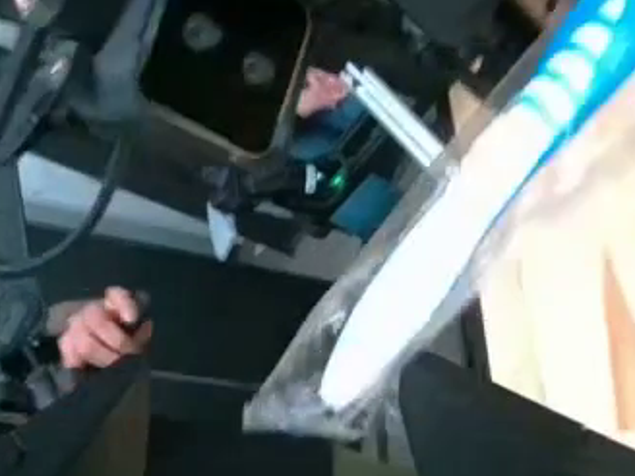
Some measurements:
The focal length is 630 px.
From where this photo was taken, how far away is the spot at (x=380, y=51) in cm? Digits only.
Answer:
60.9
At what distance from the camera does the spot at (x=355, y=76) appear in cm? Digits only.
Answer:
61.3
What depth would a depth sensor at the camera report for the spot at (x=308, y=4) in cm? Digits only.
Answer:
15.6
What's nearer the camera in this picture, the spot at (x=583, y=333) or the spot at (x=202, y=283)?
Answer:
spot at (x=583, y=333)
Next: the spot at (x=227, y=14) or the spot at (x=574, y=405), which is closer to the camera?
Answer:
spot at (x=227, y=14)
